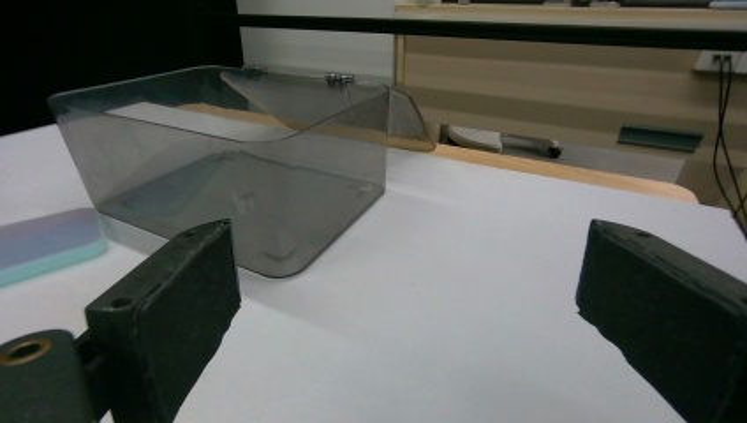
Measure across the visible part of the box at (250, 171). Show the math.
True size ≈ 25.7 cm
Edge pixels: (72, 160), (385, 180)
Apparent size = sqrt((385 - 72)^2 + (180 - 160)^2) = 314 px
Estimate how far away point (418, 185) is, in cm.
37.6
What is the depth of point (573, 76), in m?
1.20
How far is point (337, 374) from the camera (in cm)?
19.4
